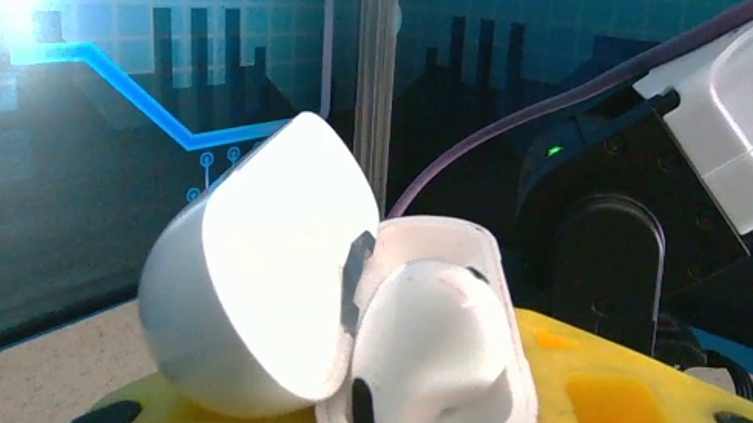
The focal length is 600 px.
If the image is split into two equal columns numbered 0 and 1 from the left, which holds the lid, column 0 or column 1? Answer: column 0
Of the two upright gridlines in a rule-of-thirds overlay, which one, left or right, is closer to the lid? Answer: left
